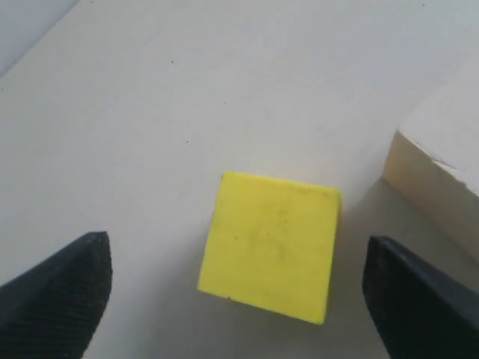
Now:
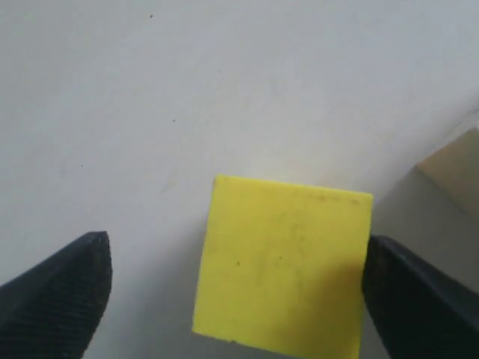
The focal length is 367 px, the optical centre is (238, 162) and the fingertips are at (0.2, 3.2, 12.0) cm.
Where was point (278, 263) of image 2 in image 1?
[266, 239]
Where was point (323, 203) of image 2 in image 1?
[303, 195]
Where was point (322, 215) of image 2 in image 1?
[302, 204]
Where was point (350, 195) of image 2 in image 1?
[322, 189]
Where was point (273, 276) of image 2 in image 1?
[262, 248]
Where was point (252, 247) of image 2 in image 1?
[247, 226]
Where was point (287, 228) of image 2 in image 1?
[274, 212]
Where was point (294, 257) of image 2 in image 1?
[279, 235]
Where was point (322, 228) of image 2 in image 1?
[302, 213]
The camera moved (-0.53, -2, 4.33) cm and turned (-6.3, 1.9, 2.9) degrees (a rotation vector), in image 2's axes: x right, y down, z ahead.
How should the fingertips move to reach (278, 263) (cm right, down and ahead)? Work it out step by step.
Match in image 1: (266, 239)
Lens distortion: small
With the camera's turn undone = (266, 239) rotated by (6.3, -1.9, -2.9) degrees = (256, 196)
Parallax in y = 196 - 263 = -67 px
Pixels from centre = 196 - 162 = 34 px
Depth = (focal length * move down - pixels from centre * move ahead) / parallax = (367 * (-2) - 34 * 4.33) / (-67) = (-734 - 147.22) / (-67) = -881.22 / (-67) = 13.2 cm
Right of the camera = (x - centre x) * depth / focal length = (278 - 238) * 13.2 / 367 = 1.4 cm
Down from the camera = (y - centre y) * depth / focal length = (263 - 162) * 13.2 / 367 = 3.6 cm
Offset = (right, down, depth) - fingertips = (1.4, 3.6, 13.2) - (0.2, 3.2, 12.0) = (1.2, 0.4, 1.2) cm
Would the fingertips close on that exact spot? maybe
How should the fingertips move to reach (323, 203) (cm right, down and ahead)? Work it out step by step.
Match in image 1: (303, 195)
Lens distortion: small
With the camera's turn undone = (303, 195) rotated by (6.3, -1.9, -2.9) degrees = (291, 152)
Parallax in y = 152 - 203 = -51 px
Pixels from centre = 152 - 162 = -10 px
Depth = (focal length * move down - pixels from centre * move ahead) / parallax = (367 * (-2) - (-10) * 4.33) / (-51) = (-734 - (-43.3)) / (-51) = -690.7 / (-51) = 13.5 cm
Right of the camera = (x - centre x) * depth / focal length = (323 - 238) * 13.5 / 367 = 3.1 cm
Down from the camera = (y - centre y) * depth / focal length = (203 - 162) * 13.5 / 367 = 1.5 cm
Offset = (right, down, depth) - fingertips = (3.1, 1.5, 13.5) - (0.2, 3.2, 12.0) = (2.9, -1.7, 1.5) cm
Would the fingertips close on that exact spot? no
